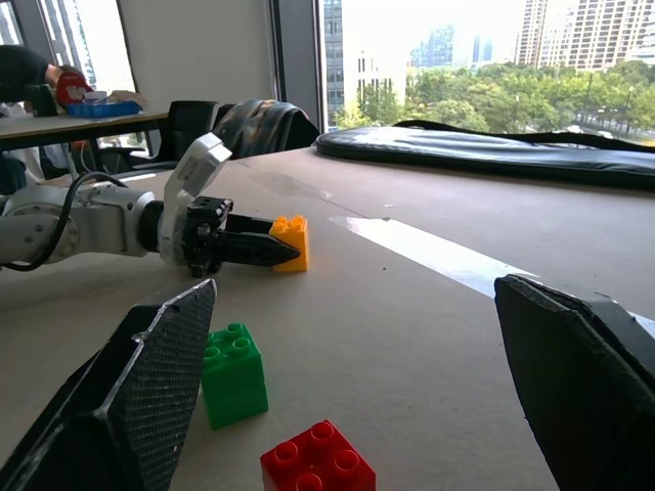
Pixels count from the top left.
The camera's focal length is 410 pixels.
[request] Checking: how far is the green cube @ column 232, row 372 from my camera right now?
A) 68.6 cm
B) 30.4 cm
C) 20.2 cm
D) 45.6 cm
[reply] C)
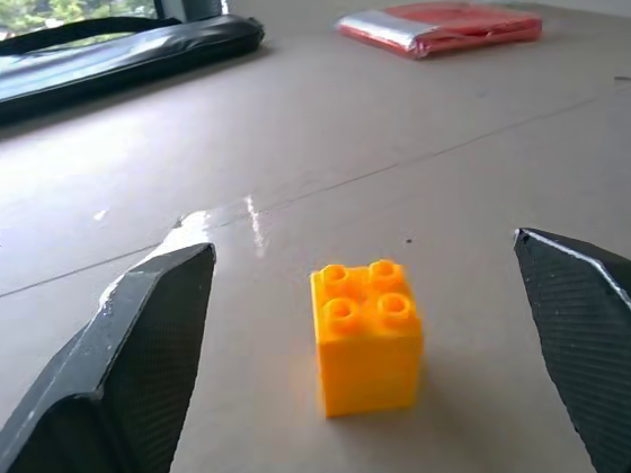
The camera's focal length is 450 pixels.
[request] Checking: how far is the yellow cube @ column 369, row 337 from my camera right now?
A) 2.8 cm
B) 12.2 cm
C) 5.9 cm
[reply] B)
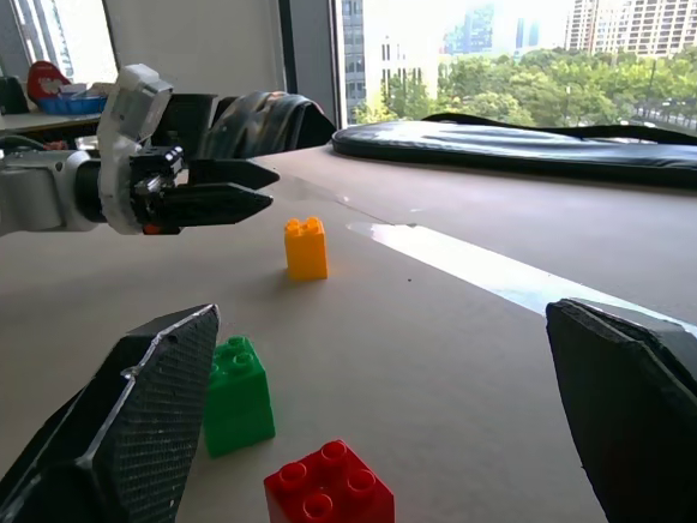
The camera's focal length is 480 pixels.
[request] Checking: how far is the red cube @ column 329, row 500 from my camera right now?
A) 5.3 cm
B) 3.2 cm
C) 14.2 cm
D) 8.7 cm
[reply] C)
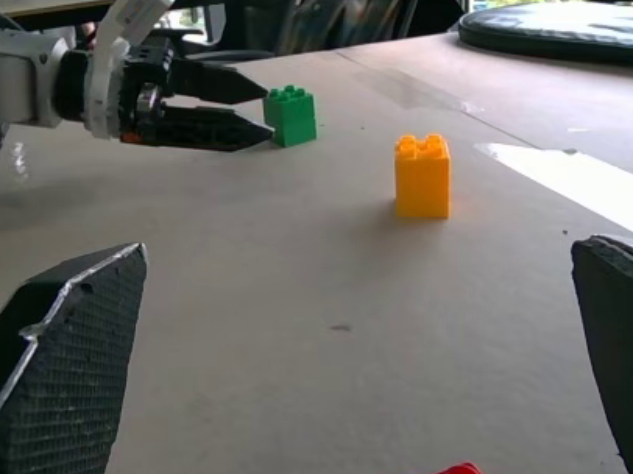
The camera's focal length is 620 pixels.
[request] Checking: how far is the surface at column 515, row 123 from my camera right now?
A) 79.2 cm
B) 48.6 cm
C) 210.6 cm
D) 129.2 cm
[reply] B)
